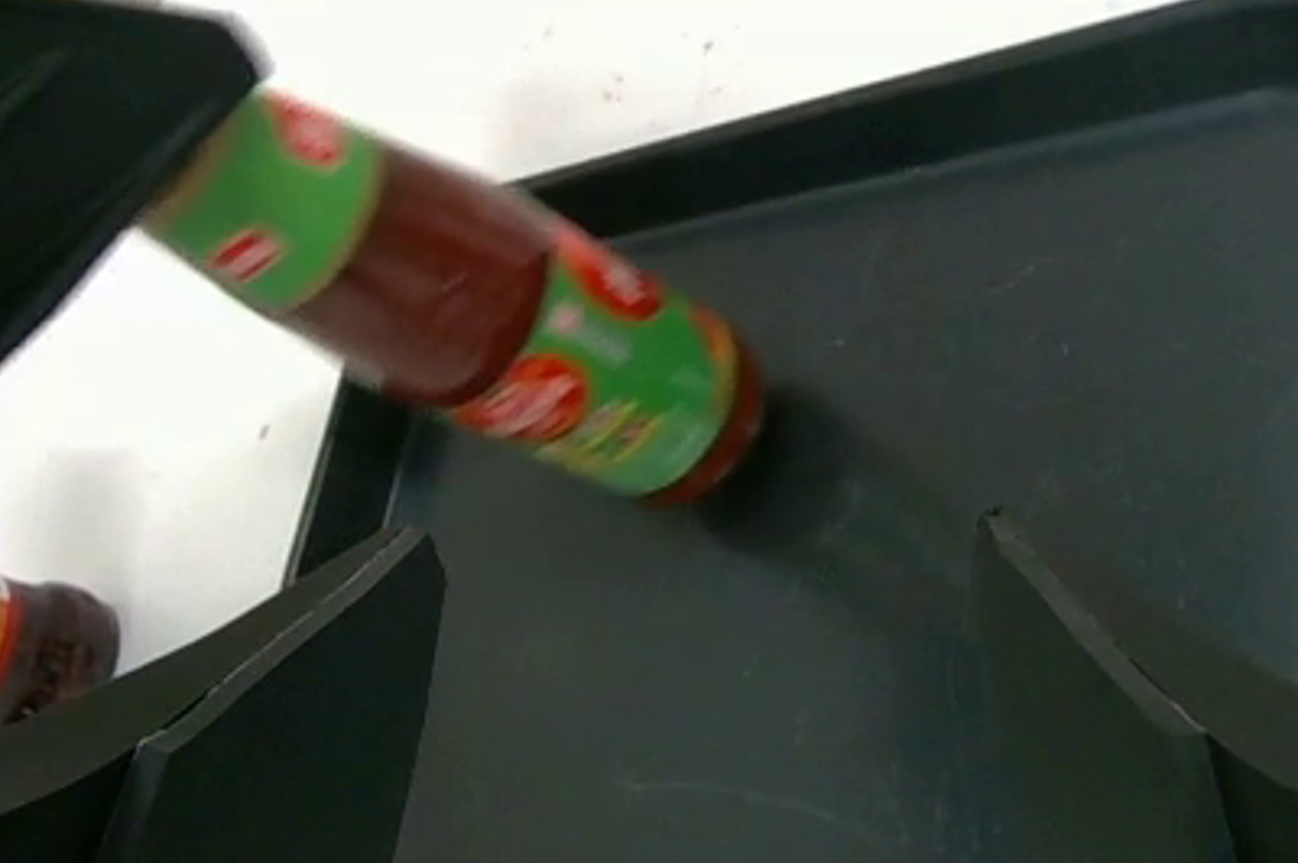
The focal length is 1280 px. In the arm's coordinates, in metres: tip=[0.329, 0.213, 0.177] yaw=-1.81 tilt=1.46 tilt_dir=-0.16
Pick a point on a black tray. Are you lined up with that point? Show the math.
Black tray: pixel (1098, 283)
Where the gripper would land if lowered vertically: (1163, 810)
Offset right in the image: about 0.009 m (measured in the arm's xy plane; from this camera angle, the point appears left of the landing spot)
Offset up in the image: about 0.125 m
Image right, in the arm's axes = (cos(yaw), sin(yaw)) = (cos(-1.81), sin(-1.81)) = (-0.237, -0.972)
Image up, in the arm's axes = (-sin(yaw), cos(yaw)) = (0.972, -0.237)
Move = offset right * image right + offset up * image up = 0.009 * (-0.237, -0.972) + 0.125 * (0.972, -0.237) = (0.119, -0.038) m
Goal = tip + move = (0.329, 0.213) + (0.119, -0.038) = (0.448, 0.175) m
Distance to move = sqrt(0.119^2 + (-0.038)^2) = 0.125 m
Lined up (within 0.02 m)? 0.125 >= 0.02, so no
